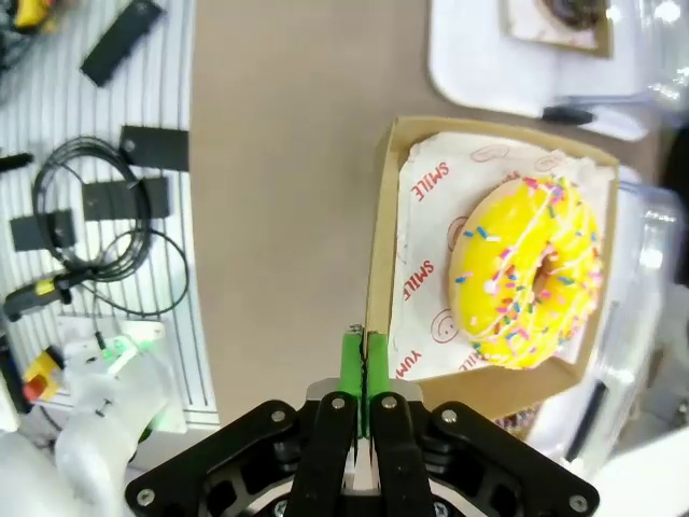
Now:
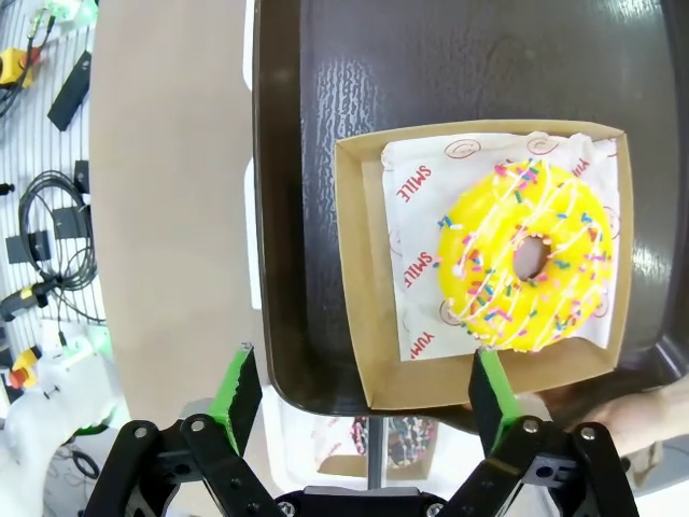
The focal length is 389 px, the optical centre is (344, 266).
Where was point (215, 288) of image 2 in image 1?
[359, 284]
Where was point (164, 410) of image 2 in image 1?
hidden
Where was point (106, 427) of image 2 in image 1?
[150, 431]
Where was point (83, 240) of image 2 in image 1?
[127, 222]
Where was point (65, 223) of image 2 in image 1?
[101, 201]
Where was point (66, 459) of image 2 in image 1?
[40, 449]
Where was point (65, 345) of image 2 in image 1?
[104, 347]
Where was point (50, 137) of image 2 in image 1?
[78, 95]
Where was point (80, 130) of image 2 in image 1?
[125, 88]
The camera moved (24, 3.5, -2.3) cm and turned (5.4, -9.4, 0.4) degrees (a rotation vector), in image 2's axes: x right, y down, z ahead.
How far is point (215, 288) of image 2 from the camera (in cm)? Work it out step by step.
Match in image 1: (359, 284)
Lens distortion: small
With the camera's turn undone = (359, 284) rotated by (-5.4, 9.4, -0.4) degrees = (425, 322)
Shift in x = 425 - 215 = 210 px
Pixels from centre = 425 - 344 = 81 px
Depth = (focal length × move right - pixels from centre × move ahead) / shift = (389 × 24 - 81 × (-2.3)) / 210 = (9336 - (-186.3)) / 210 = 9522.3 / 210 = 45.3 cm
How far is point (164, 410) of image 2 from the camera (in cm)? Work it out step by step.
Match in image 1: hidden, so can't triangulate
Depth by eye ≈ 49.5 cm
